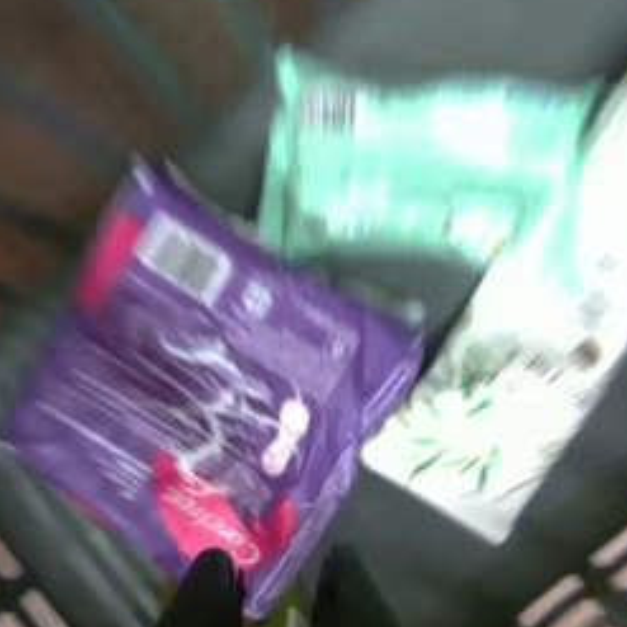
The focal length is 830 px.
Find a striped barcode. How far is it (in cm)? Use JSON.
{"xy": [176, 255], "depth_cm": 30.1}
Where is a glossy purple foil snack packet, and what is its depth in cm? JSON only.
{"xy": [222, 376], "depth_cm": 29.5}
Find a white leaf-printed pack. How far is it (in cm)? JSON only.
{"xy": [475, 437], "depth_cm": 30.9}
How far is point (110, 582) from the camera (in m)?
0.358
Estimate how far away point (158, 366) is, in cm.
29.9
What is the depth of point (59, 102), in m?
0.263
